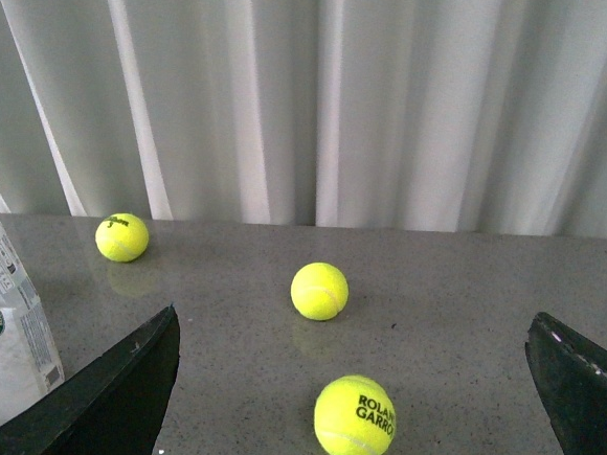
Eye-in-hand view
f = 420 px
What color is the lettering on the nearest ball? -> Black
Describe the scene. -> Three yellow tennis balls rest on a dark gray, speckled surface in front of a pale gray curtain. A whitish, translucent-looking object with a barcode is partly visible at the left edge. Two black gripper fingers show at the lower left and right.
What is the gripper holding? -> The gripper isn't holding anything.
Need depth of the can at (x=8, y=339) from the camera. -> 32.5 centimetres.
